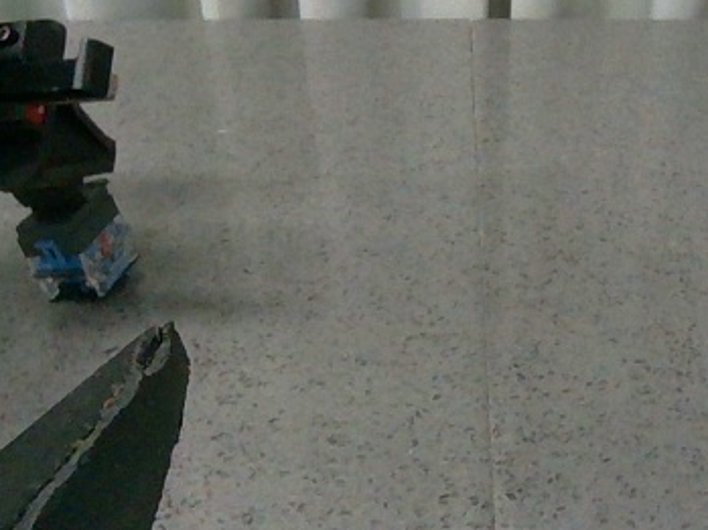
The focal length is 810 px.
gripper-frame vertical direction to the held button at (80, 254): down
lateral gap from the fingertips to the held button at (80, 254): left 14.6 cm
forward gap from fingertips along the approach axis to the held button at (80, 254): 18.5 cm
